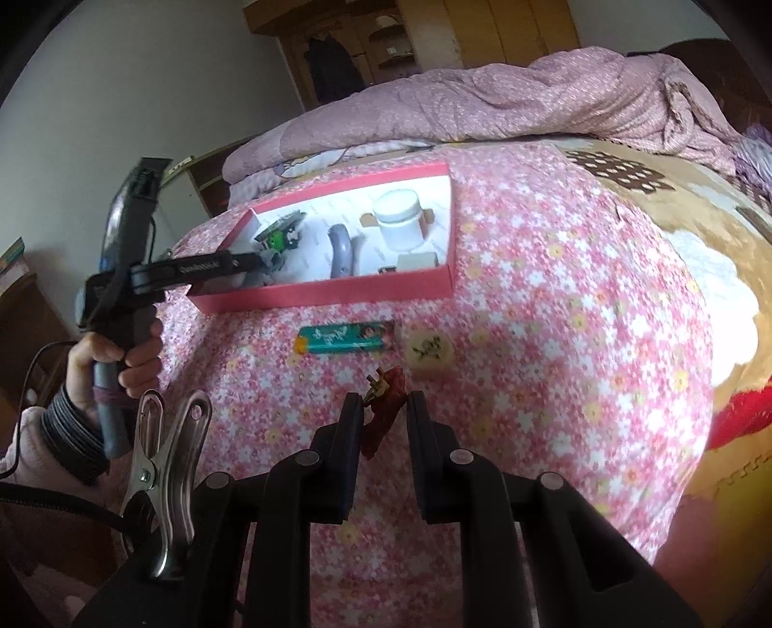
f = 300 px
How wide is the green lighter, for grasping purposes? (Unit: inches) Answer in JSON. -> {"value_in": 0.9}
